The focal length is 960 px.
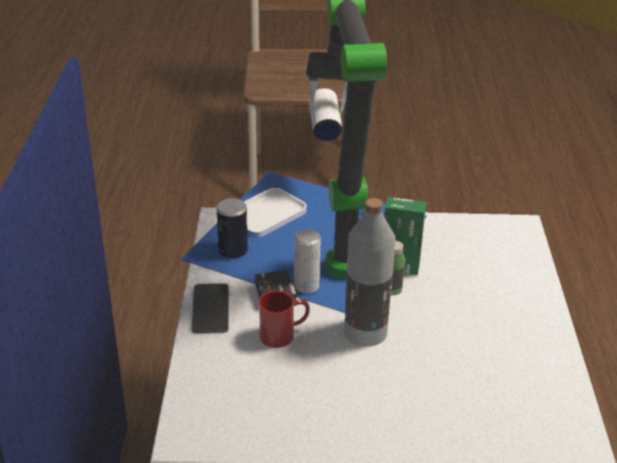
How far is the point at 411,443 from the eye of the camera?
5.549 ft

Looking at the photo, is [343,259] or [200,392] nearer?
[200,392]

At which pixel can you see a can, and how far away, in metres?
(232, 229), 2.063 metres

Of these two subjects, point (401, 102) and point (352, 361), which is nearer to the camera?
point (352, 361)

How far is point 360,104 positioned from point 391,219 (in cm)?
33.4

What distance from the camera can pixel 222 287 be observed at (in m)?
2.024

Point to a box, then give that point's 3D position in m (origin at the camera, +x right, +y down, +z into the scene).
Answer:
(407, 229), at (0.207, -0.005, 2.014)

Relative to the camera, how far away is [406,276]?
2.079 metres

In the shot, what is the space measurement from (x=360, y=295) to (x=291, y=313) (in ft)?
0.459

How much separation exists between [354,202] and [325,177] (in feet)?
6.177

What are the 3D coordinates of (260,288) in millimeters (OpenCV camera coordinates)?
(-99, 118, 1986)

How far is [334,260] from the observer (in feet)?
6.751

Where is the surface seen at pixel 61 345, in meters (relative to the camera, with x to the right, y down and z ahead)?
(-0.512, 0.236, 1.991)

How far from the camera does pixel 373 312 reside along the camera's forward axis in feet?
6.047

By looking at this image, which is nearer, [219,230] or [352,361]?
[352,361]

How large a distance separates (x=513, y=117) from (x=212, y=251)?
97.13 inches

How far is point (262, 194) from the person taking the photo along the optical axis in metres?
2.307

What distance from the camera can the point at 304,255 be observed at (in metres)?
1.958

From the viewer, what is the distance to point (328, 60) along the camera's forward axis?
6.885 feet
